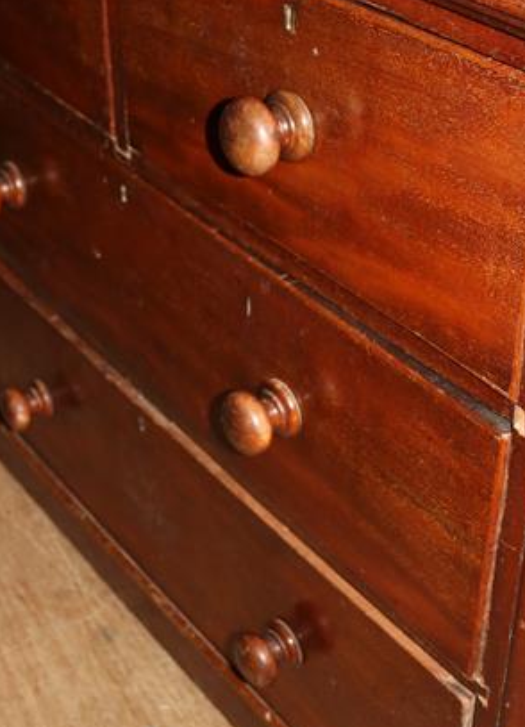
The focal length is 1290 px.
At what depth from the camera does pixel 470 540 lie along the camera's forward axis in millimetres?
914

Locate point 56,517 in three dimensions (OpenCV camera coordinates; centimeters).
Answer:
(-28, 21, 174)

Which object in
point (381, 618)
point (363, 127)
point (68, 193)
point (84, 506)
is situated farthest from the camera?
point (84, 506)

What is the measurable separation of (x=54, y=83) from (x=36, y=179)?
15cm

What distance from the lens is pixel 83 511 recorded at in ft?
5.22

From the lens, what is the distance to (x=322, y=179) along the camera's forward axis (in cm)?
91

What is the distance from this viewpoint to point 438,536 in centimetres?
95

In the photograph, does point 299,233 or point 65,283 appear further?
point 65,283

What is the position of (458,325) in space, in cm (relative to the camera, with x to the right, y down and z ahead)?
(13, -2, 84)

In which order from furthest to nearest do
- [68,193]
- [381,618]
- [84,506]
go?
[84,506], [68,193], [381,618]

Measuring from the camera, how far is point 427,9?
76cm

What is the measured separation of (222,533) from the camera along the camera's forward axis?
1.27 m

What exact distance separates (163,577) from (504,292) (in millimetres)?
753

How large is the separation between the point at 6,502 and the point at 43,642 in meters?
0.28

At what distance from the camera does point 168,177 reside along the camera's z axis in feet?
3.64

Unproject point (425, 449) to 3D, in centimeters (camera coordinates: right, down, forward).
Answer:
(12, 6, 92)

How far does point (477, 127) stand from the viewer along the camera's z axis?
760mm

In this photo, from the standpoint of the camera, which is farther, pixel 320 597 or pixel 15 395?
pixel 15 395

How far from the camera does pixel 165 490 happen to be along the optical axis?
1353 mm

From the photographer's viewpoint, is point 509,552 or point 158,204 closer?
point 509,552

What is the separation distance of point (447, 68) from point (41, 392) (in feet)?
2.87

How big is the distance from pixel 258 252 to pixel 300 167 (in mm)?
118

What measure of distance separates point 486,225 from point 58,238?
679 millimetres
